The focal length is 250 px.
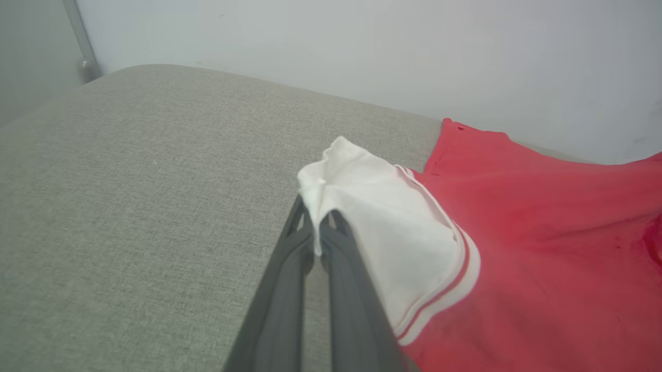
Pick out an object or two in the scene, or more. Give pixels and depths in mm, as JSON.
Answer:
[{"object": "pale plain wall", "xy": [362, 46], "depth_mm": 535}]

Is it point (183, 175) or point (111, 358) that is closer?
point (111, 358)

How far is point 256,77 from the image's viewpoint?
1.963 ft

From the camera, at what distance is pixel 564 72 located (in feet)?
1.716

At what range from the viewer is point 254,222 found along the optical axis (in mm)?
196

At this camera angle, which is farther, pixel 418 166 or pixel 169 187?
pixel 418 166

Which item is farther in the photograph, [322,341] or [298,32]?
[298,32]

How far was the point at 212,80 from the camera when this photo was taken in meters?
0.378

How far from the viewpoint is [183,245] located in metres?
0.175

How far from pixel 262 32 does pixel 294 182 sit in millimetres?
448

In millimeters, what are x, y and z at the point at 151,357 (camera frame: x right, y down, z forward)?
(-97, 98, 131)

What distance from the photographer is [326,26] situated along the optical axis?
20.31 inches

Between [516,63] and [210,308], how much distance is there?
684mm

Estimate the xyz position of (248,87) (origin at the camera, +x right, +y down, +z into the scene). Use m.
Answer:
(-0.121, -0.136, 0.378)

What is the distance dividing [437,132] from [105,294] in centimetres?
40.3

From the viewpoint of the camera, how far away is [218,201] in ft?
0.672

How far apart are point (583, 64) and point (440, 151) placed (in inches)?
19.14

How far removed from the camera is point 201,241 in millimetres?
179
